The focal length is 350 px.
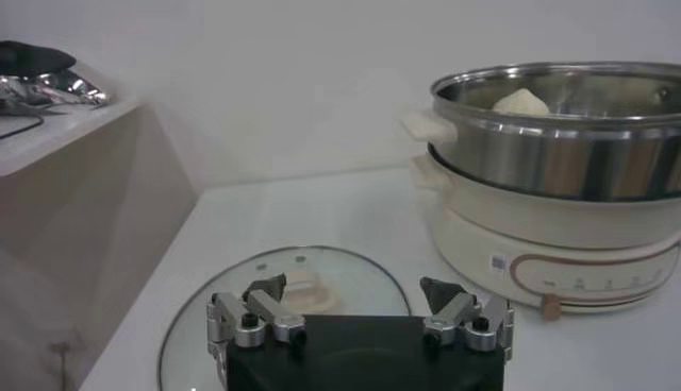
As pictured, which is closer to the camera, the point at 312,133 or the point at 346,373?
the point at 346,373

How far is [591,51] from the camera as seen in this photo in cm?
65.1

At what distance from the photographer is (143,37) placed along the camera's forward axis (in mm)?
601

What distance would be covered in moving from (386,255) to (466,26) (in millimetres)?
434

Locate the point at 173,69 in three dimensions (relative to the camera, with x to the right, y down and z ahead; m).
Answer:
(-0.300, -0.237, 0.628)

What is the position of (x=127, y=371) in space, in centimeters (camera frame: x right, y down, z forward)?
(-22.8, 18.2, 37.2)

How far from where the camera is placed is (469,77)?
48.5 cm

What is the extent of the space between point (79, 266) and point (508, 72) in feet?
3.177

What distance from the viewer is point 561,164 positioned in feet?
0.976

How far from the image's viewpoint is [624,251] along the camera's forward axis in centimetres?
32.7

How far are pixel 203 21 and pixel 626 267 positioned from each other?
0.679 m

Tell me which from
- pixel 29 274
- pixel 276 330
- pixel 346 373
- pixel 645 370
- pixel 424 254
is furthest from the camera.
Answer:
pixel 29 274

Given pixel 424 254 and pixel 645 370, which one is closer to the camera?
pixel 645 370

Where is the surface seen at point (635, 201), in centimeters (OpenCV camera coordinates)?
(24.6, 0.0, 29.0)

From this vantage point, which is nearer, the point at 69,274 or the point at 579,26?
the point at 579,26

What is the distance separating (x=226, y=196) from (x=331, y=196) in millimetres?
219

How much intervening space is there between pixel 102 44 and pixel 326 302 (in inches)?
23.30

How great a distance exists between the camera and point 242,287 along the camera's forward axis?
456 millimetres

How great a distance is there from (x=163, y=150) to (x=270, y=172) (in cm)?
21.6

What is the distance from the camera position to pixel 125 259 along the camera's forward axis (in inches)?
32.12

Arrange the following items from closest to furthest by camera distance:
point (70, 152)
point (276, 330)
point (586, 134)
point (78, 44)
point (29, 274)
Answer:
point (276, 330), point (586, 134), point (78, 44), point (70, 152), point (29, 274)

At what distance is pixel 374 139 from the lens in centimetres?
71.0

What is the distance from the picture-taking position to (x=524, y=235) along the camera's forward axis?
1.145 feet
